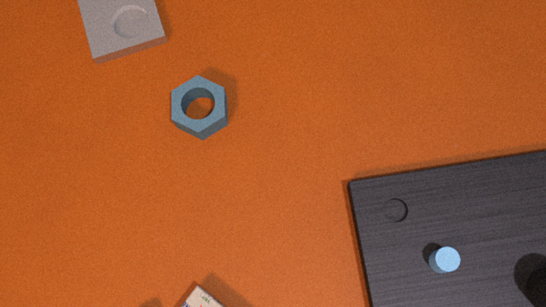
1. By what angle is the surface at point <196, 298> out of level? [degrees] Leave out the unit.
0
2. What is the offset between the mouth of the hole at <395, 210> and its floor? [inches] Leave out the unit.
0.2
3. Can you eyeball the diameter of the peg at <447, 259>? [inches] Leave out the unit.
0.6
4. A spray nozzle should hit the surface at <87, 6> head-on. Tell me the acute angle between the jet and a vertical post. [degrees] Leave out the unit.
0
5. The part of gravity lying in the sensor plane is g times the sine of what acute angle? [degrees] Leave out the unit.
16
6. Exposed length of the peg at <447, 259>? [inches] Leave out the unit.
0.7
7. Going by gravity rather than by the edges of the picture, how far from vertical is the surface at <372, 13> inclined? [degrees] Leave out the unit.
90
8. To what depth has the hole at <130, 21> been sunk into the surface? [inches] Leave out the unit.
0.2
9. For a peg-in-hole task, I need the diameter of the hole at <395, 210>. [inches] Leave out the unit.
0.7
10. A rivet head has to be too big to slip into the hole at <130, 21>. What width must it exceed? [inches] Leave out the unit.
1.1
